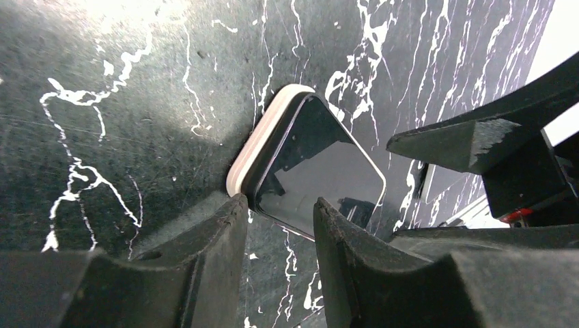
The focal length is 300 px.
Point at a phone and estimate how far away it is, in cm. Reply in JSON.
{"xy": [302, 162], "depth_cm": 16.7}
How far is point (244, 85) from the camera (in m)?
0.148
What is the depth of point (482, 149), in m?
0.199
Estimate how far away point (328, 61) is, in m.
0.182
